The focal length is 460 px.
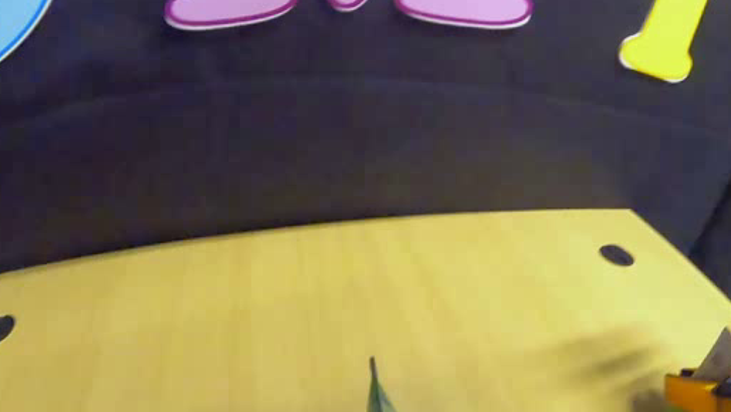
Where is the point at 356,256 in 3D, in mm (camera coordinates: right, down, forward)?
(-11, 71, 568)

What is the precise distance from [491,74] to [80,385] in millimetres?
591

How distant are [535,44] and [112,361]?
0.609 metres

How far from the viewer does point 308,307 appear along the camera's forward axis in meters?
0.485

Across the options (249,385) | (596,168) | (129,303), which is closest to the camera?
(249,385)

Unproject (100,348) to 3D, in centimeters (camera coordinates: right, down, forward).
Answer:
(-30.3, 15.3, 42.4)

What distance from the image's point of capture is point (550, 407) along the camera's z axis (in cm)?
35.8

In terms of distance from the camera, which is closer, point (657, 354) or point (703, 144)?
point (657, 354)

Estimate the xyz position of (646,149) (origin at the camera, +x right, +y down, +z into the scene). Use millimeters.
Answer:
(420, -127, 609)

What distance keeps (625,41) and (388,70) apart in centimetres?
30.4

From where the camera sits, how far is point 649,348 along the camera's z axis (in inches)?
16.90

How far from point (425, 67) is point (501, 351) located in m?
0.358

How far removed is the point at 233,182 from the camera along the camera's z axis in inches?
21.29

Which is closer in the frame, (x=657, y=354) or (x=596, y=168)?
(x=657, y=354)

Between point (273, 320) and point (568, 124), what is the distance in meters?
0.462

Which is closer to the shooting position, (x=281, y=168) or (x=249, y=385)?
(x=249, y=385)

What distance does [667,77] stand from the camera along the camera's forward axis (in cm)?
52.3

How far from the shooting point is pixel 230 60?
43.2cm

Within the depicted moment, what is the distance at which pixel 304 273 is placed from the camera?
0.536 metres

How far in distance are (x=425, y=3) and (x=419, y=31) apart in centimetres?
3.8

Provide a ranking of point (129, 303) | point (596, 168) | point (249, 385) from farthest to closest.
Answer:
point (596, 168) → point (129, 303) → point (249, 385)

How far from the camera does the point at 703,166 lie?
0.637 metres

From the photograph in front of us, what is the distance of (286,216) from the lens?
23.48 inches
